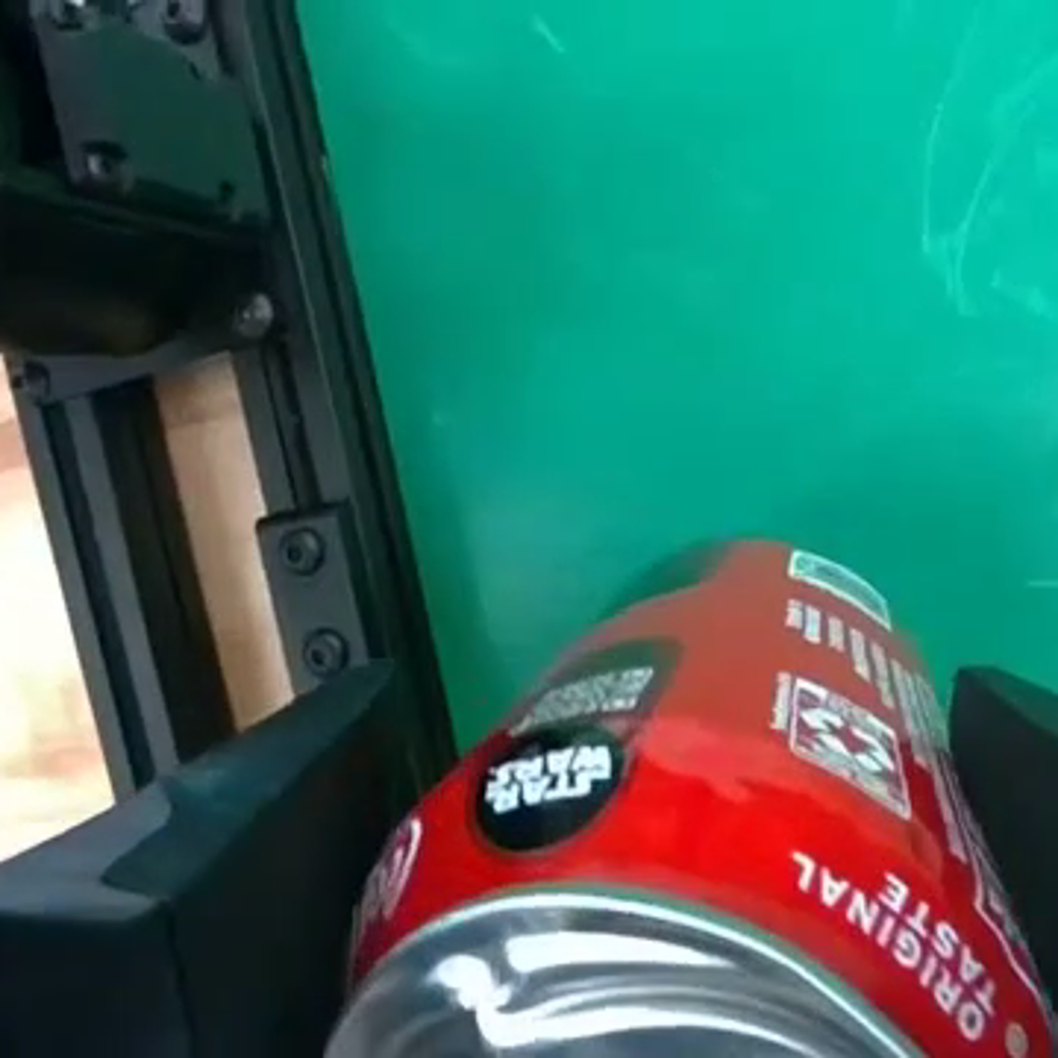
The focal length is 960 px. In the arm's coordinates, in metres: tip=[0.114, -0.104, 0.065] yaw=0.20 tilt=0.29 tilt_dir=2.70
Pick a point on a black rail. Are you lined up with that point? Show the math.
Black rail: at (333, 504)
Going straight down, the gripper lands at: (678, 703)
Offset right in the picture ≈ -0.073 m
Offset up in the picture ≈ 0.013 m
Picture right, in the arm's axes = (cos(yaw), sin(yaw)) = (cos(0.20), sin(0.20)) = (0.980, 0.199)
Picture up, in the arm's axes = (-sin(yaw), cos(yaw)) = (-0.199, 0.980)
Move = offset right × picture right + offset up × picture up = -0.073 × (0.980, 0.199) + 0.013 × (-0.199, 0.980) = (-0.074, -0.002) m
New position = tip + move = (0.114, -0.104) + (-0.074, -0.002) = (0.040, -0.106) m
Length of the move = √((-0.074)² + (-0.002)²) = 0.074 m
Lined up (within 0.02 m)? 0.074 ≥ 0.02, so no
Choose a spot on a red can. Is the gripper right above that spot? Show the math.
Red can: at (715, 809)
Going straight down, the gripper lands at: (678, 703)
Offset right in the picture ≈ 0.008 m
Offset up in the picture ≈ 0.004 m
Picture right, in the arm's axes = (cos(yaw), sin(yaw)) = (cos(0.20), sin(0.20)) = (0.980, 0.199)
Picture up, in the arm's axes = (-sin(yaw), cos(yaw)) = (-0.199, 0.980)
Move = offset right × picture right + offset up × picture up = 0.008 × (0.980, 0.199) + 0.004 × (-0.199, 0.980) = (0.007, 0.006) m
New position = tip + move = (0.114, -0.104) + (0.007, 0.006) = (0.121, -0.098) m
Length of the move = √(0.007² + 0.006²) = 0.009 m
Lined up (within 0.02 m)? 0.009 < 0.02, so yes
